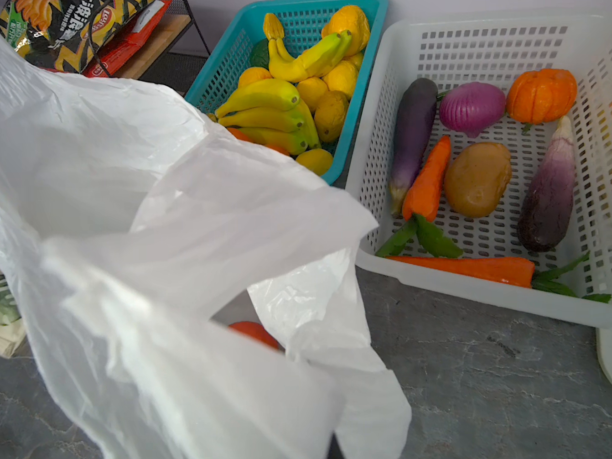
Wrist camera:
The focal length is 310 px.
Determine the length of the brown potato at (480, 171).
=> 3.4 inches
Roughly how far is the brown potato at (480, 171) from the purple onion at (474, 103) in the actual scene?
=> 3.7 inches
